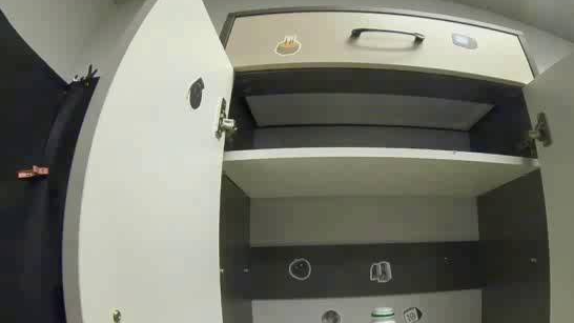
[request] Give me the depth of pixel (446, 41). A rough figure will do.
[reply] 51 cm
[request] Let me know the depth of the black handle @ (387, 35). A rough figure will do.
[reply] 52 cm
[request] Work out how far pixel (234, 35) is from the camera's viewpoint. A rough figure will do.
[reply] 55 cm
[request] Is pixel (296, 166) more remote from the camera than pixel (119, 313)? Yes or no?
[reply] yes
